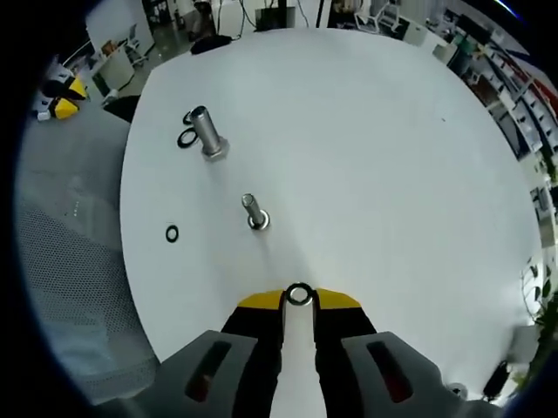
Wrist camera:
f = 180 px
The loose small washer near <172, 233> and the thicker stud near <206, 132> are 11.2 cm apart.
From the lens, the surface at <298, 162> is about 19.8 cm away.
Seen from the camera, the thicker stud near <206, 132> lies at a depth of 15.7 cm.
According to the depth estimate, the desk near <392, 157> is 20.9 cm from the camera.
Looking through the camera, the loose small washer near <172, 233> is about 16.8 cm away.
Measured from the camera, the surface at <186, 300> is 14.8 cm away.
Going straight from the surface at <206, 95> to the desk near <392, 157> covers 29.7 cm.
